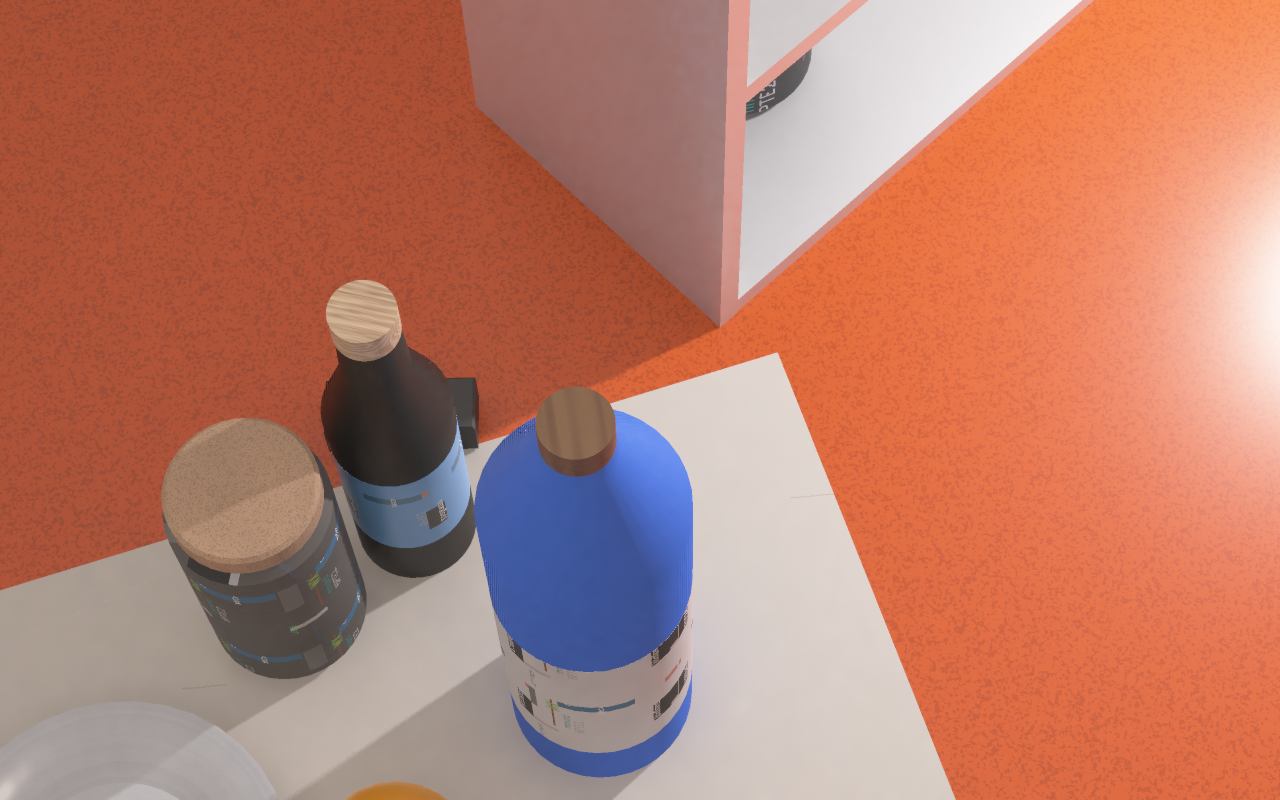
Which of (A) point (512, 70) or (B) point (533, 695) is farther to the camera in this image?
(A) point (512, 70)

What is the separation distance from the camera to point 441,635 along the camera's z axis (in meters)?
1.197

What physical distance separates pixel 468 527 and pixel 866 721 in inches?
8.55

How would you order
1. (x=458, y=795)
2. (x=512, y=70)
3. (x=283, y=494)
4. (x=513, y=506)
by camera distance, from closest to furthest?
(x=513, y=506) < (x=283, y=494) < (x=458, y=795) < (x=512, y=70)

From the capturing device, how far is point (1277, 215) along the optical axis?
4.236 ft

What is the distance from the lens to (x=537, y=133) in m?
1.283

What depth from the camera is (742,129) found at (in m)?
1.106

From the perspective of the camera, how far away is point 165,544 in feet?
4.005

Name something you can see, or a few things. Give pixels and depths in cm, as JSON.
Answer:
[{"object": "jar", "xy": [264, 547], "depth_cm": 105.4}]

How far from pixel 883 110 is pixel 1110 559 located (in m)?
0.276

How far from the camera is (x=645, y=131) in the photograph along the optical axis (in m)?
1.166

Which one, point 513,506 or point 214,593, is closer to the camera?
point 513,506

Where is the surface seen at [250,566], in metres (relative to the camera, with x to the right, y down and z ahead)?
(-0.170, 0.073, 1.057)

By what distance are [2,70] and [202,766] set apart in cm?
42.8

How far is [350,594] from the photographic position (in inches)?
45.39

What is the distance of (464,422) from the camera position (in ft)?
3.998

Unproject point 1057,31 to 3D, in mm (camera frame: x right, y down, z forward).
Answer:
(231, -204, 1343)

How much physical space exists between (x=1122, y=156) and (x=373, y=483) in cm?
46.4
